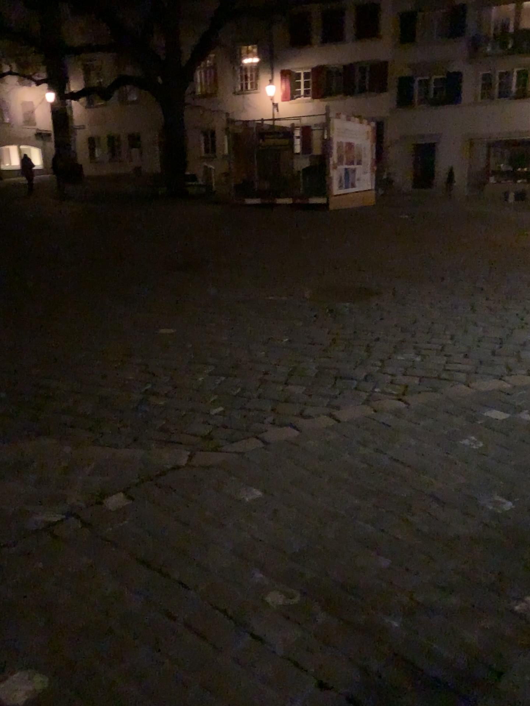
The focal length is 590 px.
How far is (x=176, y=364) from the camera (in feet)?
12.5

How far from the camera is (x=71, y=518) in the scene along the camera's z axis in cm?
216

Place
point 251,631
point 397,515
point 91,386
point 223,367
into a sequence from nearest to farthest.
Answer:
1. point 251,631
2. point 397,515
3. point 91,386
4. point 223,367

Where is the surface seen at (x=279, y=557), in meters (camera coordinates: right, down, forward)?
(0.05, 0.68, 1.87)

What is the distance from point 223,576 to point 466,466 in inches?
44.4

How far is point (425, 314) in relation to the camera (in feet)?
15.4

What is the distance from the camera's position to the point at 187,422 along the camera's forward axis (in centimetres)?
298

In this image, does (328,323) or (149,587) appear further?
(328,323)

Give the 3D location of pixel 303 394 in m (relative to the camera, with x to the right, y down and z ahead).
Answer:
(0.22, 0.27, 3.26)

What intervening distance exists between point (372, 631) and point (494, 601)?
0.38 metres

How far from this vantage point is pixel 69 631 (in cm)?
160

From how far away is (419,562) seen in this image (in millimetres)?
1815

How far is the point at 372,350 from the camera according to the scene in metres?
3.94

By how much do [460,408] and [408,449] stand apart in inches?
21.7

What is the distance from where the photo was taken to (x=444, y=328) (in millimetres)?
4328

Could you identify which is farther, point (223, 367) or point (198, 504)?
point (223, 367)

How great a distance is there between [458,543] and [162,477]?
3.89 ft

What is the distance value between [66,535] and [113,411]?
1137 millimetres

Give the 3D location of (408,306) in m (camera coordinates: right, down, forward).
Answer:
(1.23, -0.33, 4.97)

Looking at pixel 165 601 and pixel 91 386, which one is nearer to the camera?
pixel 165 601

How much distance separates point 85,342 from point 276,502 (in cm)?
260

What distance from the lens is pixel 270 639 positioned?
5.02 feet

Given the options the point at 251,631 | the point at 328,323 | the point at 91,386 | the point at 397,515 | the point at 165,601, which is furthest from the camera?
the point at 328,323
